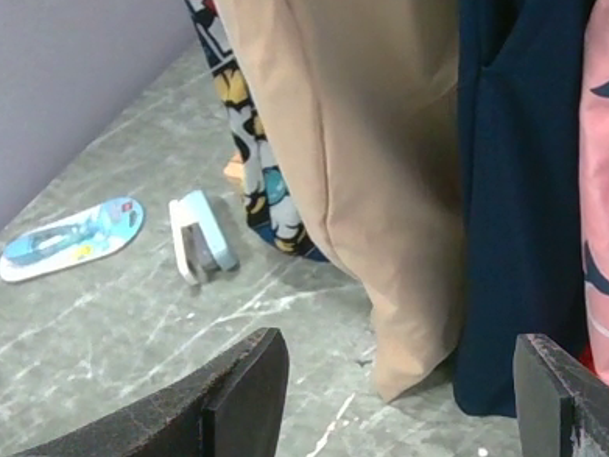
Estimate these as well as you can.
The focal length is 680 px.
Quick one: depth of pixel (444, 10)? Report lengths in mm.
331 mm
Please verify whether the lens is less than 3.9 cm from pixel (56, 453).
no
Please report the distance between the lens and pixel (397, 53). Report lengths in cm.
34 cm
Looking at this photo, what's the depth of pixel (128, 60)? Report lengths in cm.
92 cm
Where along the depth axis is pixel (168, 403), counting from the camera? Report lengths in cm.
10 cm
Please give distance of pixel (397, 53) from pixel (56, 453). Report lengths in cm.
29 cm
